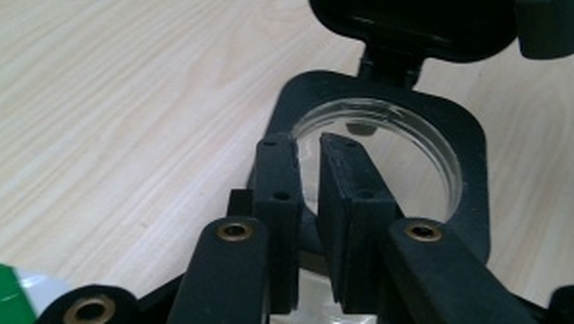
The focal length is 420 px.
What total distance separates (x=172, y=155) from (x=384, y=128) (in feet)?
0.407

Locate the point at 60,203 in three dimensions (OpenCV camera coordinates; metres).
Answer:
(-0.115, 0.021, 0.209)

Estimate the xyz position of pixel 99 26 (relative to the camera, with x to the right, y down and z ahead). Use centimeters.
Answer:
(-13.2, -9.5, 29.1)

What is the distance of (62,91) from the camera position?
0.253 m

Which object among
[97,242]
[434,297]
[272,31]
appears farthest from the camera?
[272,31]

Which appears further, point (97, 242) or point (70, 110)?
point (70, 110)

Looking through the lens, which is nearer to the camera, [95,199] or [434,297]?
[434,297]

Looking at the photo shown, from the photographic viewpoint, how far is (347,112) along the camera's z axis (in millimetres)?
157

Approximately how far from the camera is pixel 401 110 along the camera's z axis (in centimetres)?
15.5

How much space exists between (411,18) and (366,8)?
16mm

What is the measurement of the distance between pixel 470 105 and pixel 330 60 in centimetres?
9.7

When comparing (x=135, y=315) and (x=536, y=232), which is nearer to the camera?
(x=135, y=315)

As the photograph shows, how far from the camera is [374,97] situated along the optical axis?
6.16 inches

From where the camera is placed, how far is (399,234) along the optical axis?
0.243ft

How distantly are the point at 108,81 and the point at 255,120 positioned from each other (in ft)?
0.317

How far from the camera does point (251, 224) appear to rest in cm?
7.5

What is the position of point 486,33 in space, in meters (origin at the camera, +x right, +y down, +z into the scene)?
(0.067, -0.043, 0.142)

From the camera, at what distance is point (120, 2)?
309 mm

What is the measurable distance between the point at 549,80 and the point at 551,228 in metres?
0.127

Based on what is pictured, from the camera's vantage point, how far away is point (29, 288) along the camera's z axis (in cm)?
12.4

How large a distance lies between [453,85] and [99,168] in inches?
9.06

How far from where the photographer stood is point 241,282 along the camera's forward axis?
0.061 meters

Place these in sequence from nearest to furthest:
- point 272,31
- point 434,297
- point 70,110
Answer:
1. point 434,297
2. point 70,110
3. point 272,31
